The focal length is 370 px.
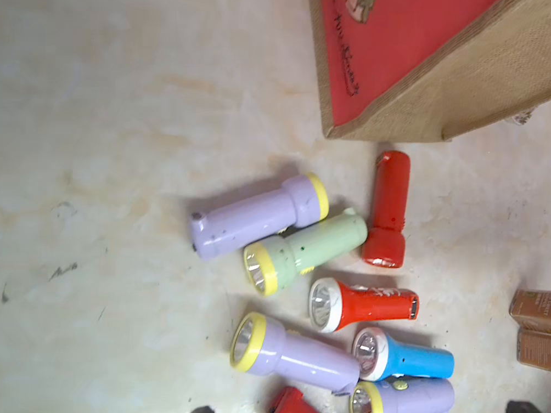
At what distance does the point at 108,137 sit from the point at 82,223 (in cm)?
6.8

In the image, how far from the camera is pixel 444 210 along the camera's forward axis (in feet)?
1.460

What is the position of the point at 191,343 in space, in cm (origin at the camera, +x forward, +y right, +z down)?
(33.6, -6.7, 11.1)

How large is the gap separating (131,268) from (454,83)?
1.124 feet

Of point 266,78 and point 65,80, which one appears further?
point 266,78

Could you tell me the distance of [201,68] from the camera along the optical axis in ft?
1.214

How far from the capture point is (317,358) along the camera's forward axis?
0.331 meters

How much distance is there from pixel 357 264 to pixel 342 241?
0.183 ft

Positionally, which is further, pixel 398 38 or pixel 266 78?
pixel 266 78

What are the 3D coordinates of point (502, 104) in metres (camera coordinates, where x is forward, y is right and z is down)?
(0.358, 0.245, -0.105)

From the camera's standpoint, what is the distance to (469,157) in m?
0.473

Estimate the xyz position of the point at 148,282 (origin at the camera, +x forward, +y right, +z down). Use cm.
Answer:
(33.2, -9.9, 5.9)

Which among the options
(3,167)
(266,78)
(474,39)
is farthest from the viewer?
(266,78)

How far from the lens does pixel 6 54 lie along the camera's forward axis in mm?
326

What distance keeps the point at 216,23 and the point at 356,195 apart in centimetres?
21.1

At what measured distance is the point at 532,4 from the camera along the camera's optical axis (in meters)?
0.206

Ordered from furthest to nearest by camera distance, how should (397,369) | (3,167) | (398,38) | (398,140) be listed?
(398,140) > (397,369) > (3,167) > (398,38)

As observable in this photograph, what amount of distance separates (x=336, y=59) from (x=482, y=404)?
1.442ft

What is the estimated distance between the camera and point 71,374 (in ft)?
1.014

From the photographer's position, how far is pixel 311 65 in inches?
16.12

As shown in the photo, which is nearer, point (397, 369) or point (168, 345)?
point (168, 345)

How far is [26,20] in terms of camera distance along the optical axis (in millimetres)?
333
